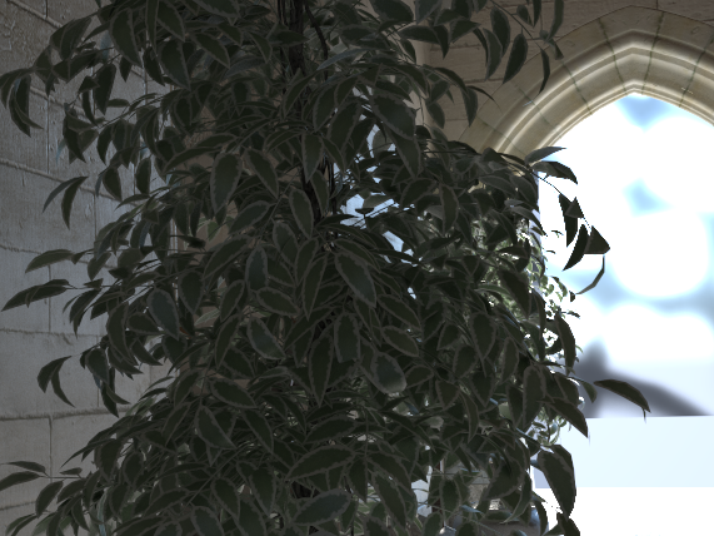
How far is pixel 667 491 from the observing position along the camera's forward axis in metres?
7.89

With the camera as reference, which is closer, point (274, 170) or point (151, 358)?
point (274, 170)

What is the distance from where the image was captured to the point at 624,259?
7.30m

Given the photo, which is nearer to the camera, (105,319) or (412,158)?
(412,158)

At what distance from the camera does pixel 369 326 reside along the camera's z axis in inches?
45.1

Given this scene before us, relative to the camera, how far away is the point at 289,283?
1.13 m

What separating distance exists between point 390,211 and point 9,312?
0.68 metres

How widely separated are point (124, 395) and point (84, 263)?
11.3 inches

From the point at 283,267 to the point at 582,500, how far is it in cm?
676

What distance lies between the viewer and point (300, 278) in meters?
1.11

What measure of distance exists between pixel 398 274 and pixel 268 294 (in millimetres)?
213

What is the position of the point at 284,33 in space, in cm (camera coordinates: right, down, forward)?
(-8, -27, 128)

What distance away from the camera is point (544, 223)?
745 cm

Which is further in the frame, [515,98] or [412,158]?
[515,98]

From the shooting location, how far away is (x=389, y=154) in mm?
1227

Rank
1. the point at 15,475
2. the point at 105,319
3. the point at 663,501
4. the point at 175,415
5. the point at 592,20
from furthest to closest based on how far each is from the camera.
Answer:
the point at 663,501, the point at 592,20, the point at 105,319, the point at 15,475, the point at 175,415

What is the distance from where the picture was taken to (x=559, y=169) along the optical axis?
132cm

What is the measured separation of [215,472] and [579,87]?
4.92 m

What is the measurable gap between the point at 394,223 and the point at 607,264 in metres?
6.11

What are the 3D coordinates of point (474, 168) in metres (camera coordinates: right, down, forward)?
(0.15, -0.13, 1.44)

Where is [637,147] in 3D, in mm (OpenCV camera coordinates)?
(1853, -796, 7345)

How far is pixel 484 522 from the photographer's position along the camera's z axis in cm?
448

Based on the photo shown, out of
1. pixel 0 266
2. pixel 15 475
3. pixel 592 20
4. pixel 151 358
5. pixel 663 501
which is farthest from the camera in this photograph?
pixel 663 501
